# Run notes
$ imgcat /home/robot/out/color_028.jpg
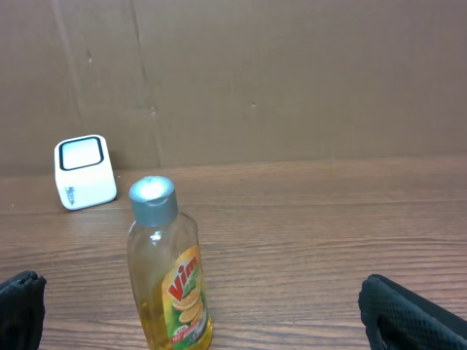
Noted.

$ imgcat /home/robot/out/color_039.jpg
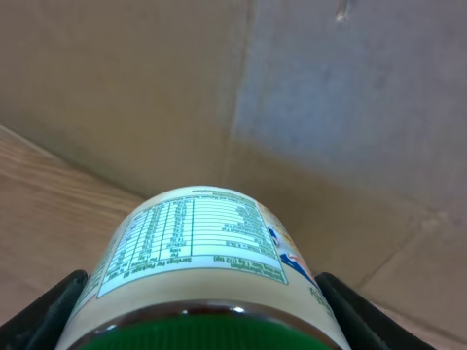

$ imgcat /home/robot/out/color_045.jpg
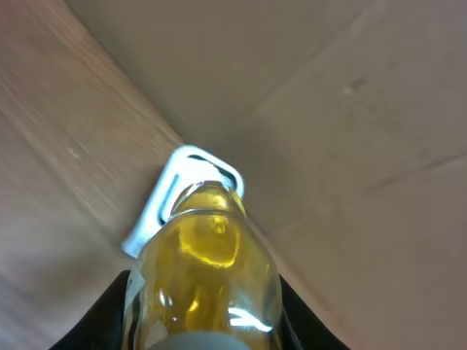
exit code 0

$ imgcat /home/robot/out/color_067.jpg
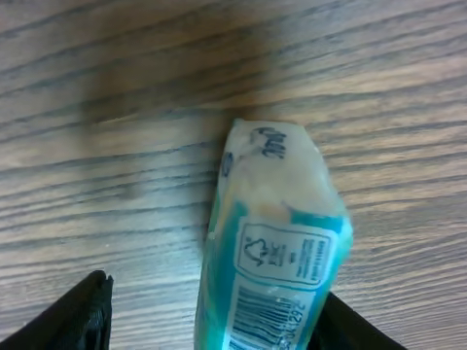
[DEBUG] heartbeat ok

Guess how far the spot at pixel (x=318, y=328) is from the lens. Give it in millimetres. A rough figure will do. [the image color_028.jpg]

293

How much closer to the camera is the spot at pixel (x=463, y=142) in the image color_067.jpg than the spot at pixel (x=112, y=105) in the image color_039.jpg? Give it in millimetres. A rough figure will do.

150

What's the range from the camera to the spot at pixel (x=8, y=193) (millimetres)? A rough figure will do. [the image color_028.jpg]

581

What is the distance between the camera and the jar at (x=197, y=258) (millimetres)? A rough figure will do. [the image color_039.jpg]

71

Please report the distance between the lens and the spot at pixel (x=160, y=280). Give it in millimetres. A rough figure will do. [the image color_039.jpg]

66

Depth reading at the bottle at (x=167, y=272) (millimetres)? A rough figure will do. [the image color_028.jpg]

217

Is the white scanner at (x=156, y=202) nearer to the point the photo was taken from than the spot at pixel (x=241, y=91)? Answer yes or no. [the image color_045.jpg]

Yes.

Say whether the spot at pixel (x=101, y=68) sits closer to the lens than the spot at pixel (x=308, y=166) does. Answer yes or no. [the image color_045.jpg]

No.

